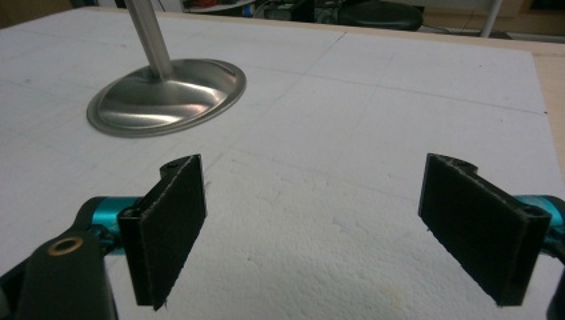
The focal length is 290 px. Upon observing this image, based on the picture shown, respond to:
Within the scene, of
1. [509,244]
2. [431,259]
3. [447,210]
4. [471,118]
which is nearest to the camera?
[509,244]

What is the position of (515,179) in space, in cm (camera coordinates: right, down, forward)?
(13.4, 1.1, 16.5)

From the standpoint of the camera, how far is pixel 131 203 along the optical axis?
0.075 metres

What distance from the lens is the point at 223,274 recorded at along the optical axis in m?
0.135

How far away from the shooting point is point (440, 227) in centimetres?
8.8

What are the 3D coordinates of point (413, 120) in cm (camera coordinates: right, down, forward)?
(9.8, -2.9, 21.4)

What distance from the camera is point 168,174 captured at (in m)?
0.083

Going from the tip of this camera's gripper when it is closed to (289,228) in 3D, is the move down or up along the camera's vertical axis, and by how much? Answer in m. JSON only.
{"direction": "down", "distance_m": 0.029}

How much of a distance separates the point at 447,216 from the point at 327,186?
9.0cm

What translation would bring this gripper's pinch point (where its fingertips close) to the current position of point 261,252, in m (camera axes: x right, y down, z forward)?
(-0.019, 0.039, 0.029)

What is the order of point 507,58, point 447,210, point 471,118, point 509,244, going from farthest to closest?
1. point 507,58
2. point 471,118
3. point 447,210
4. point 509,244

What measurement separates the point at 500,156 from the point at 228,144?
0.582 ft

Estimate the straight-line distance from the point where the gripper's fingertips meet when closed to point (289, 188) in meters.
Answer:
0.061

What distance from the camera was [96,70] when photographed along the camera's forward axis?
33.8cm

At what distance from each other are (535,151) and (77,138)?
12.91 inches

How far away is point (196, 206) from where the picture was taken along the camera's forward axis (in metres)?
0.093

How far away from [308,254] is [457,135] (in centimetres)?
13.7

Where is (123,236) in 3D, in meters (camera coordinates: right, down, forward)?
(-0.035, 0.017, 0.064)

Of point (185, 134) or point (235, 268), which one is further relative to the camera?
point (185, 134)

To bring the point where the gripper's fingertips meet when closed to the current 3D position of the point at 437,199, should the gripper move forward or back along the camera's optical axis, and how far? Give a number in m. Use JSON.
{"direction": "back", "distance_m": 0.024}

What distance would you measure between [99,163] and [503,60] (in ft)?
1.195

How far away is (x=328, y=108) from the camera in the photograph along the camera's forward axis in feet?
0.775

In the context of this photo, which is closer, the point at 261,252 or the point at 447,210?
the point at 447,210

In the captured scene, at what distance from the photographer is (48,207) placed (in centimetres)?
17.6

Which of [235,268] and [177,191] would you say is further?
[235,268]

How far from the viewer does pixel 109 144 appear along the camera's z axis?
0.724 ft

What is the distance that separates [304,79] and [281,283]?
20.0 cm
